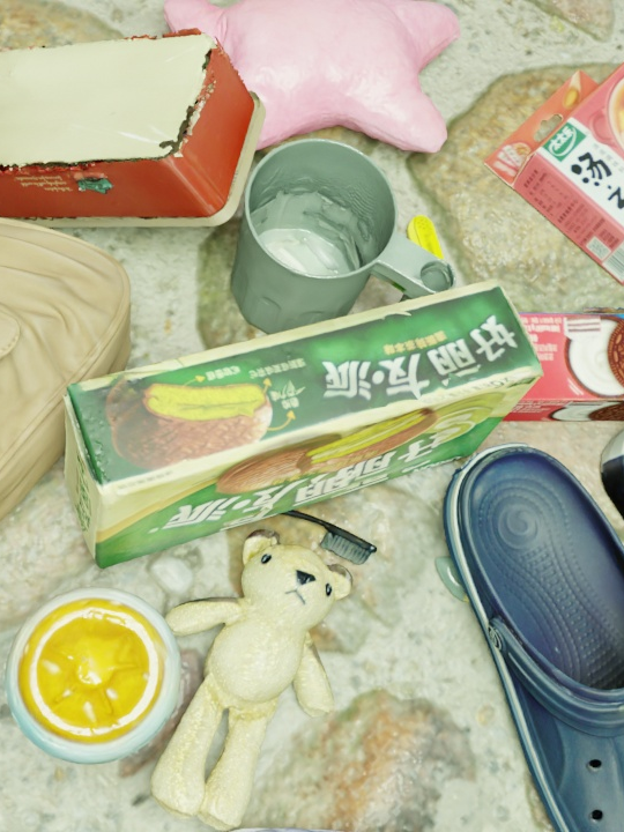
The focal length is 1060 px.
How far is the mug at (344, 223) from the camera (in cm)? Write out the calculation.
Edge pixels: (231, 275), (455, 275)
Real span ≈ 12.9 cm
Apparent span = 455 − 231 = 224 px
Distance = focal length × real span ÷ apparent span = 1060 × 12.9 ÷ 224 = 61.0 cm
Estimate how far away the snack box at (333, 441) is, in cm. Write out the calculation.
Edge pixels: (67, 487), (533, 345)
Real span ≈ 25.8 cm
Apparent span = √((533 − 67)² + (487 − 345)²) = 487 px
Distance = focal length × real span ÷ apparent span = 1060 × 25.8 ÷ 487 = 56.2 cm
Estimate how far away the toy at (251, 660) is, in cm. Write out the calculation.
Edge pixels: (270, 529), (223, 829)
Real span ≈ 15.9 cm
Apparent span = √((270 − 223)² + (829 − 529)²) = 304 px
Distance = focal length × real span ÷ apparent span = 1060 × 15.9 ÷ 304 = 55.4 cm
